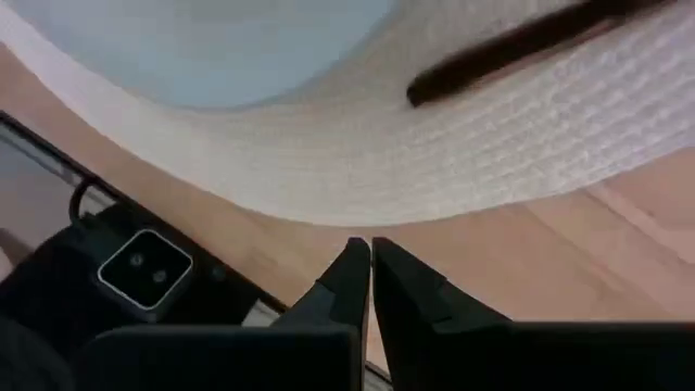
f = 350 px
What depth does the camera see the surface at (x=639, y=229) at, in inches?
4.6 in
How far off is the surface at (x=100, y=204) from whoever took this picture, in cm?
24.6 cm
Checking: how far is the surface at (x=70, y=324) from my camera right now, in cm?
20.6 cm
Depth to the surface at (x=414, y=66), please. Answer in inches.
4.5 in
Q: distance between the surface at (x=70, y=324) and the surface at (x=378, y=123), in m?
0.216 m
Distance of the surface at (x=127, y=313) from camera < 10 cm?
No
